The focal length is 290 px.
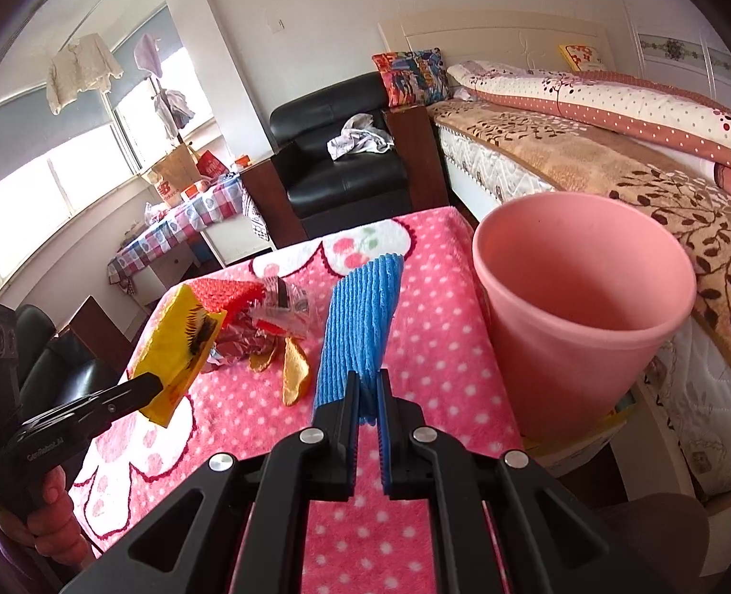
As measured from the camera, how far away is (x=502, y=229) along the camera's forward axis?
0.904ft

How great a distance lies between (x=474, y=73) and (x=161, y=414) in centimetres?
161.1

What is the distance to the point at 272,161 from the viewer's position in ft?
3.90

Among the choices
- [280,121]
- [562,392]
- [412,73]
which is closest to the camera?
[562,392]

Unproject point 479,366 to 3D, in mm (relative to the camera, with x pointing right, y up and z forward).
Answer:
(77, -47, 184)

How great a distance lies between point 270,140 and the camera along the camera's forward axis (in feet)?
5.52

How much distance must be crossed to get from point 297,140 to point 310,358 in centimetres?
165.9

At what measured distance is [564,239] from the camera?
0.949 ft

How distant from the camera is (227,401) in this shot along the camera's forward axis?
24.6 centimetres

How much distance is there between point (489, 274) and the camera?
204mm

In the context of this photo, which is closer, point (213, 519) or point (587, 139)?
point (213, 519)

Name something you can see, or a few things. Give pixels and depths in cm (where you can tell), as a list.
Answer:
- blue ribbed foam net sleeve (359, 335)
- round pink plastic bin (581, 345): 14.8 cm

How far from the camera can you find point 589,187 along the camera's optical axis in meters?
0.33

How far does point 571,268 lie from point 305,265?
34.4 centimetres

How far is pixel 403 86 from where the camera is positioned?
128.4cm

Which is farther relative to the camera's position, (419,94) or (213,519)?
(419,94)

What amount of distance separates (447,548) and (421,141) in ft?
4.36

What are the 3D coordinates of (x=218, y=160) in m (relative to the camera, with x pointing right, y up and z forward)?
(-1.065, 1.002, 1.781)
